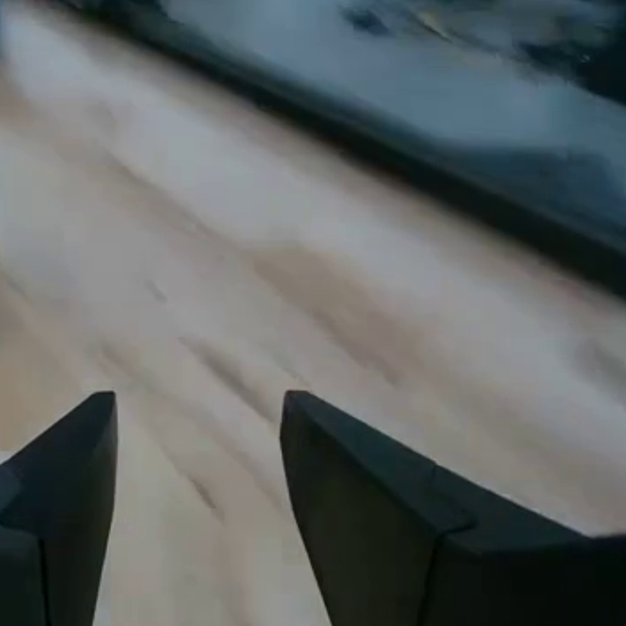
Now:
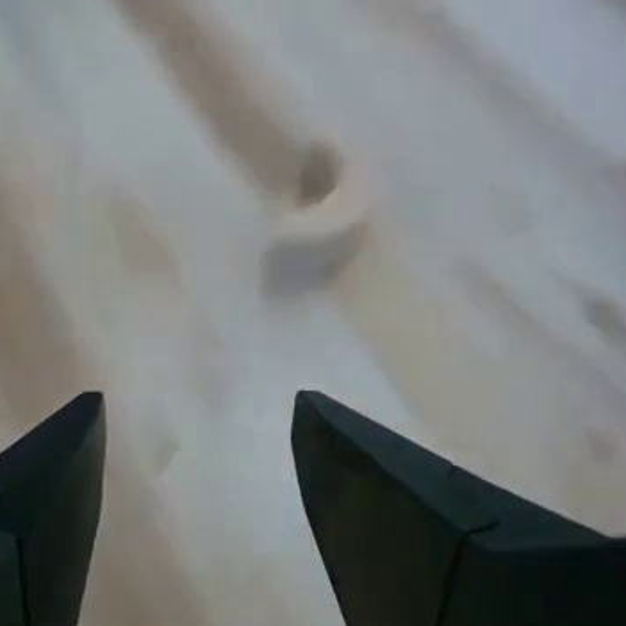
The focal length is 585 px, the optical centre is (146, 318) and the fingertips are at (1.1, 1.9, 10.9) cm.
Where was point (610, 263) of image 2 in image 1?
[228, 323]
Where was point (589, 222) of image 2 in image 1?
[213, 291]
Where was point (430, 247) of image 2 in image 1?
[60, 319]
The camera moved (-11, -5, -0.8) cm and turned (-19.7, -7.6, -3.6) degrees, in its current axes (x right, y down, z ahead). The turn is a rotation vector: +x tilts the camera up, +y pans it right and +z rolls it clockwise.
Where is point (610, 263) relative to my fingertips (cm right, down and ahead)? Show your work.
Match in image 1: (228, 323)
Lens distortion: small
With the camera's turn undone = (228, 323) rotated by (19.7, 7.6, 3.6) degrees = (323, 119)
Shift in x = 323 - 610 = -287 px
Pixels from centre = 323 - 146 = 177 px
Depth = (focal length * move right - pixels from centre * move ahead) / shift = (585 * (-11) - 177 * (-0.8)) / (-287) = (-6435 - (-141.6)) / (-287) = -6293.4 / (-287) = 21.9 cm
Right of the camera ~ 17.6 cm
Down from the camera ~ -2.1 cm
From the fingertips = (right, down, depth) - fingertips = (17.6, -2.1, 21.9) - (1.1, 1.9, 10.9) = (16.5, -4.0, 11.0) cm
Between the fingers? no
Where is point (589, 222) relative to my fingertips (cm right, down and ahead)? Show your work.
Match in image 1: (213, 291)
Lens distortion: small
With the camera's turn undone = (213, 291) rotated by (19.7, 7.6, 3.6) degrees = (311, 81)
Shift in x = 311 - 589 = -278 px
Pixels from centre = 311 - 146 = 165 px
Depth = (focal length * move right - pixels from centre * move ahead) / shift = (585 * (-11) - 165 * (-0.8)) / (-278) = (-6435 - (-132)) / (-278) = -6303 / (-278) = 22.7 cm
Right of the camera ~ 17.4 cm
Down from the camera ~ -3.8 cm
From the fingertips = (right, down, depth) - fingertips = (17.4, -3.8, 22.7) - (1.1, 1.9, 10.9) = (16.3, -5.7, 11.8) cm
Between the fingers? no
